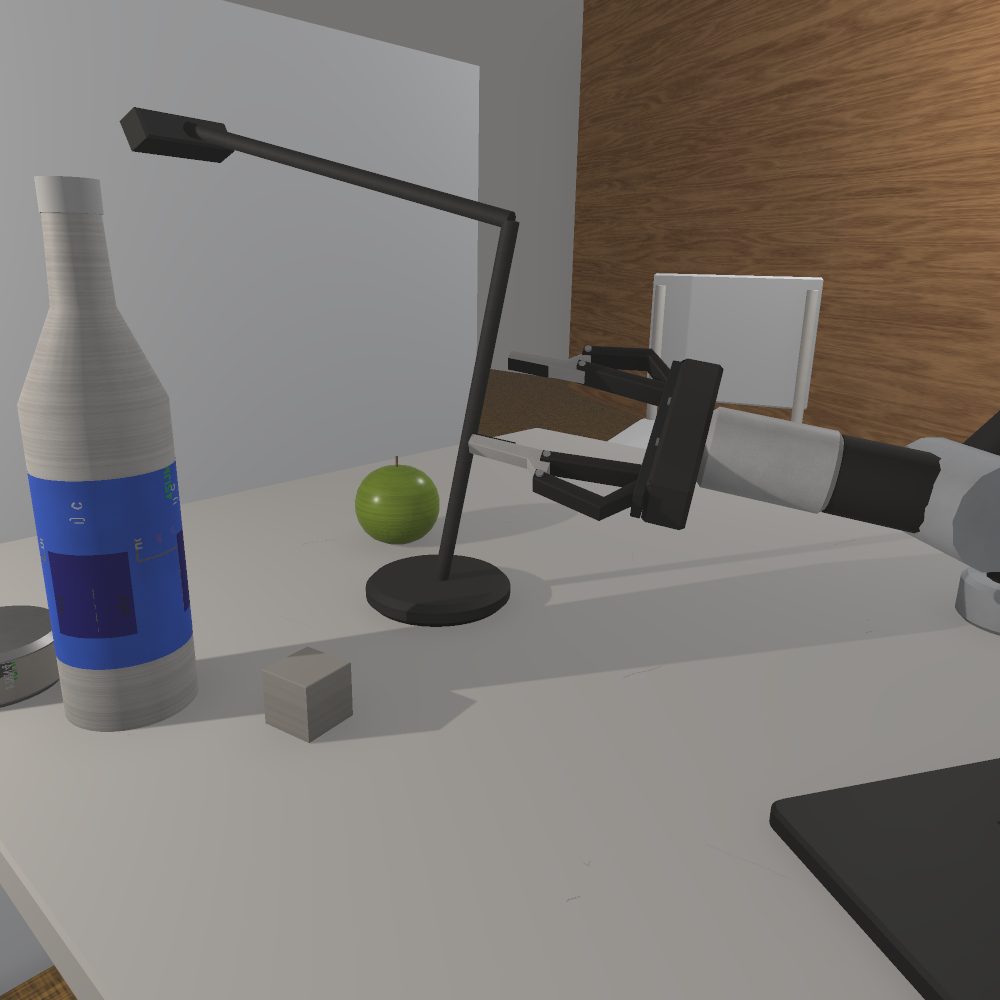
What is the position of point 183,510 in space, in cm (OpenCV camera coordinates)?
(-33.8, 1.1, 86.6)

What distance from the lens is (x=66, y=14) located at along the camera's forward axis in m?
0.839

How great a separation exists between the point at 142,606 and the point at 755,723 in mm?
364

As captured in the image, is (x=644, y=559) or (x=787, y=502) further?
(x=644, y=559)

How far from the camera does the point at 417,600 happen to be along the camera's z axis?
0.609m

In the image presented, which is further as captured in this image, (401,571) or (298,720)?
(401,571)

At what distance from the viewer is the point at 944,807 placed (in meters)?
0.398

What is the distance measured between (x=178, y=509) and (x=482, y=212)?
27.7 cm

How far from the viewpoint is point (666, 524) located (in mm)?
474

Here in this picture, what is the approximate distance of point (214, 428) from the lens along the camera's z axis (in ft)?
3.472

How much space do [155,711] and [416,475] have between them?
1.117 feet

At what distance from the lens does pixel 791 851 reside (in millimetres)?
383

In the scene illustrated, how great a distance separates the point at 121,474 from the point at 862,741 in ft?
1.451

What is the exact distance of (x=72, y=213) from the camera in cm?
41.0

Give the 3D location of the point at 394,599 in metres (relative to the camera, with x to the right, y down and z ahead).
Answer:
(-0.079, 0.075, 0.610)

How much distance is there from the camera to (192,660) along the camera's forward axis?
0.500m

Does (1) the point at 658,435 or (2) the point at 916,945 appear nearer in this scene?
(2) the point at 916,945

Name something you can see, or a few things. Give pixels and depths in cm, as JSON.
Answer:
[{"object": "bottle", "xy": [103, 486], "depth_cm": 42.9}]
